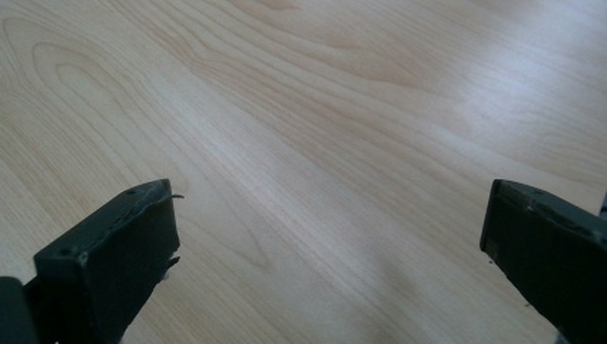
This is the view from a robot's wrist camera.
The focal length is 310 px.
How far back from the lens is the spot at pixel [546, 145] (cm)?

It's roughly 16.5 cm from the lens.

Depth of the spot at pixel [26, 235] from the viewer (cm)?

About 11.9 cm from the camera.

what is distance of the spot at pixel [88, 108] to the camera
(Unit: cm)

Estimated at 14.9 cm.

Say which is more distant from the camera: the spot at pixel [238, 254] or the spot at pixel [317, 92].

The spot at pixel [317, 92] is further away.

